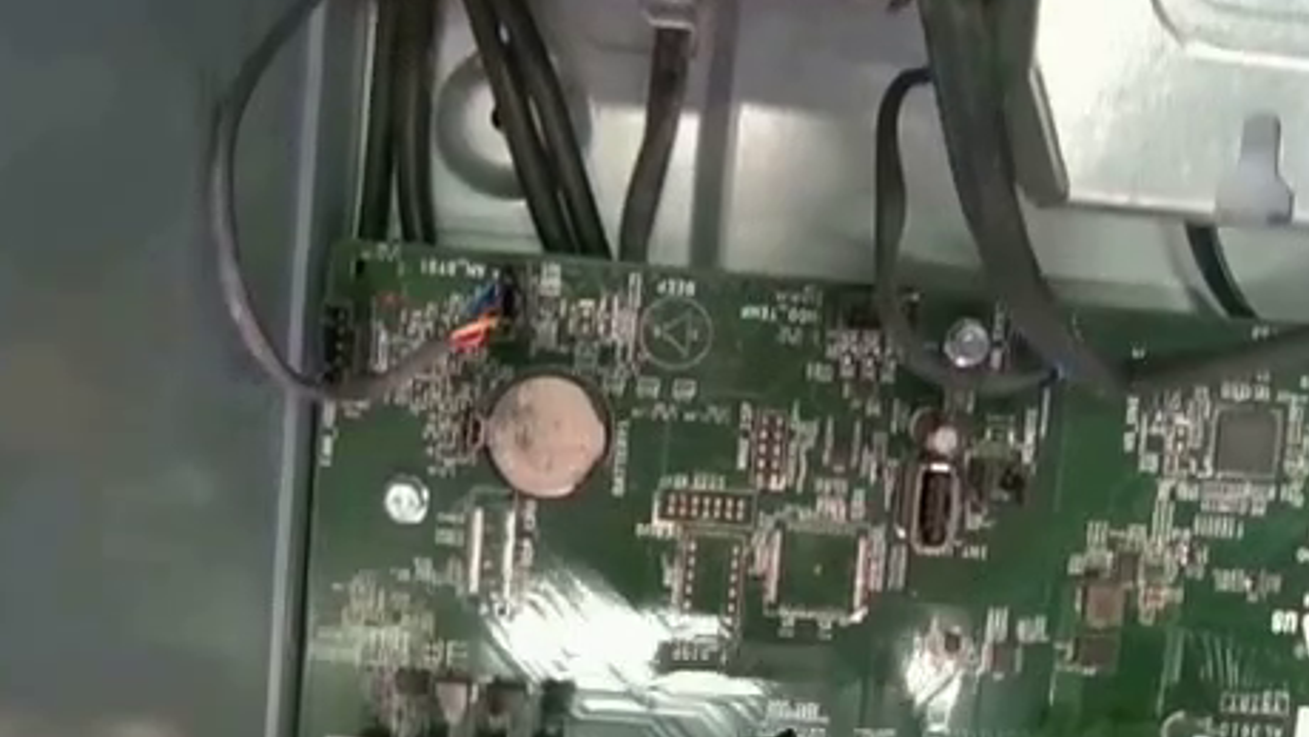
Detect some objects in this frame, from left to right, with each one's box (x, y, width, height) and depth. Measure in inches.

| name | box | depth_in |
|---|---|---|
| black cable | [874, 68, 179, 328] | 7.6 |
| black cable | [1184, 222, 74, 97] | 8.0 |

